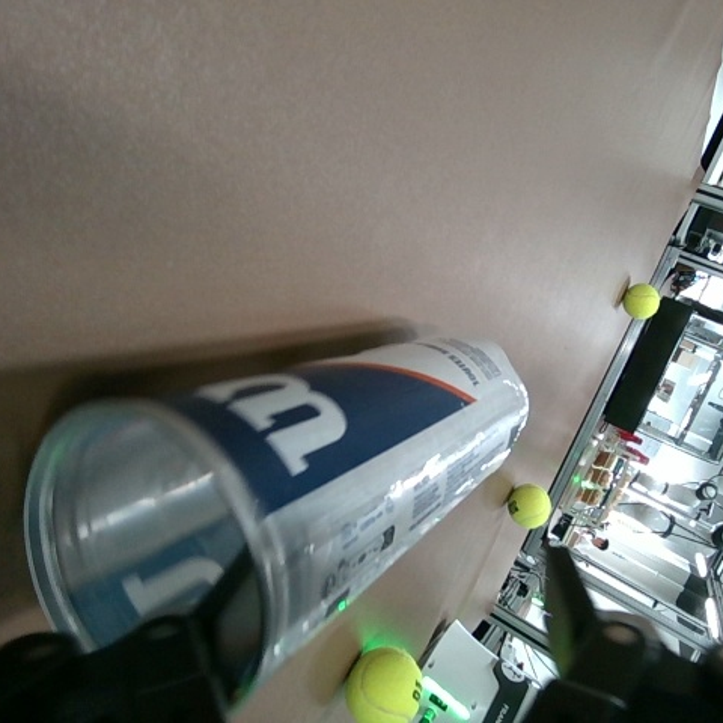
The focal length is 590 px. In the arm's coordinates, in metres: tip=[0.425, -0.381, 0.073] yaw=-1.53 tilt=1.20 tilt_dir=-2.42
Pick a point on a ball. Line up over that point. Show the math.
Ball: at (383, 692)
Going straight down, the gripper lands at: (366, 562)
Gap right in the picture ≈ 0.005 m
Gap up in the picture ≈ -0.373 m
Picture right, in the arm's axes = (cos(yaw), sin(yaw)) = (cos(-1.53), sin(-1.53)) = (0.041, -0.999)
Picture up, in the arm's axes = (-sin(yaw), cos(yaw)) = (0.999, 0.041)
Move = gap right × picture right + gap up × picture up = 0.005 × (0.041, -0.999) + (-0.373) × (0.999, 0.041) = (-0.372, -0.020) m
Goal = tip + move = (0.425, -0.381) + (-0.372, -0.020) = (0.053, -0.401) m
Length of the move = √((-0.372)² + (-0.020)²) = 0.373 m
Lined up to begin with (within 0.02 m)? 0.373 ≥ 0.02, so no
